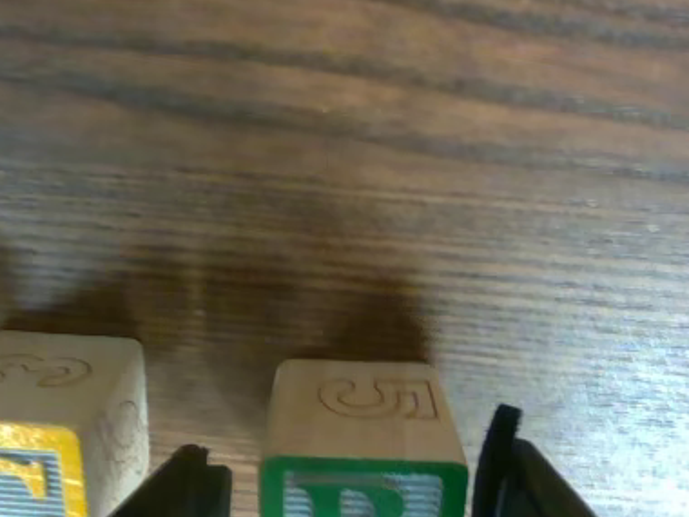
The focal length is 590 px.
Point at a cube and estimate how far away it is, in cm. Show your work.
Location: (365, 467)
Endpoints: (262, 476), (466, 476)
Size in the image = 466 - 262 = 204 px
Physical size ≈ 2.9 cm
Distance from the camera = focal length * physical size / size in the image = 590 * 2.9 / 204 = 8.4 cm
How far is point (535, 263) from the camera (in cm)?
10.5
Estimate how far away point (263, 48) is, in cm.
9.5
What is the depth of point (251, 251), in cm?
10.6
